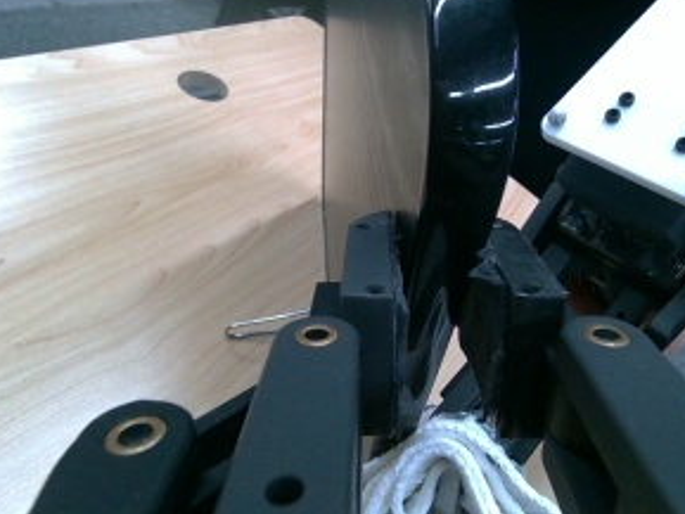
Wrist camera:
Input: Would you say the spot at [188, 465] sits under 8 cm away from the camera? (yes/no)
Output: Yes
Input: which one is more distant the spot at [36, 273] or the spot at [553, 403]
Output: It's the spot at [36, 273].
Input: Tell me the distance from the viewpoint to the spot at [24, 46]. Report lengths in centimeters.
Output: The depth is 144.3 cm.
